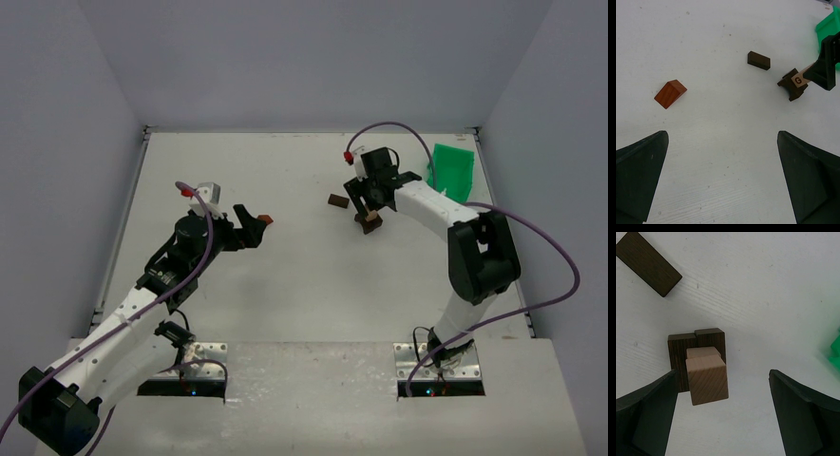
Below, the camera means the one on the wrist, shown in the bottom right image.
<question>Camera view: the flat dark brown block at x=646, y=263 left or right of the gripper?</question>
<answer>left</answer>
<question>How far forward until the jaws are level with the flat dark brown block at x=646, y=263?</question>
<answer>approx. 3.5 inches</answer>
<question>distance from fingertips to the light tan block at x=708, y=380?</question>
<answer>approx. 0.7 inches</answer>
